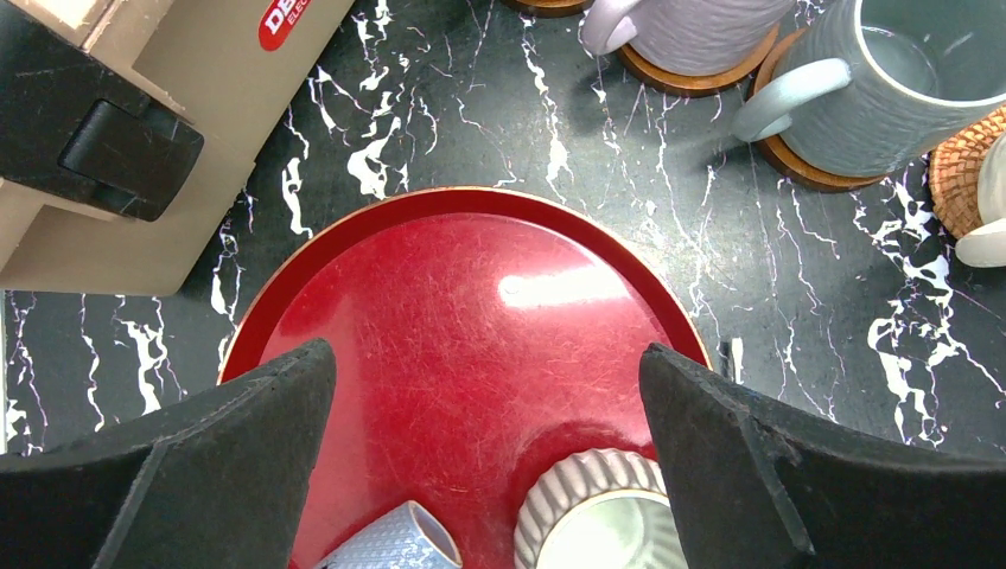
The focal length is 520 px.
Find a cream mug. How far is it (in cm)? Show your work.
Location: (693, 36)
Edge pixels: (581, 38), (764, 38)
Span in the image = 764 - 581 = 183 px
Real span ≈ 10.6 cm
Depth = focal length × real span / span in the image = 520 × 10.6 / 183 = 30.1 cm
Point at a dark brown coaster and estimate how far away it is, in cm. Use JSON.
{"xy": [787, 162], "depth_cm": 32.0}
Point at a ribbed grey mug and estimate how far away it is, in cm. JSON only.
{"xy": [836, 113], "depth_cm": 27.0}
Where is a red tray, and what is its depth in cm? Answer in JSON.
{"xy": [486, 308], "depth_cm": 32.7}
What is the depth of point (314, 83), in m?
0.35
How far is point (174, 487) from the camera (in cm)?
7.5
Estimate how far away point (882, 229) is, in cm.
32.4
